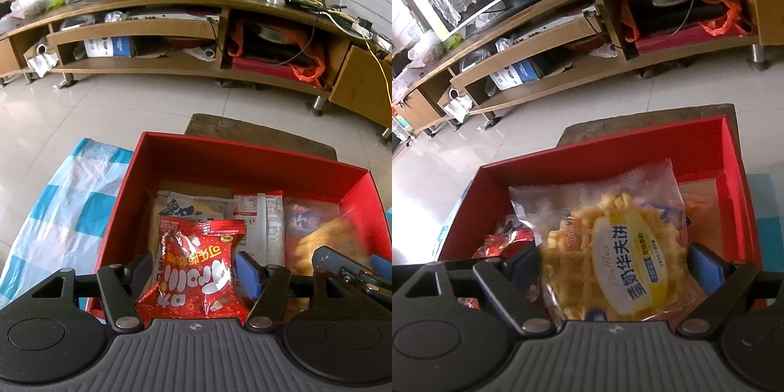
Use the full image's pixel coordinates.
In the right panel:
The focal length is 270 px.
Find the true width of the yellow label at column 613, row 250. Answer in a sentence.
The true width of the yellow label at column 613, row 250 is 3.1cm.
Where along the depth axis is the yellow label at column 613, row 250, counting from the camera? Answer in a sentence.
The z-distance from the camera to the yellow label at column 613, row 250 is 12.0cm.
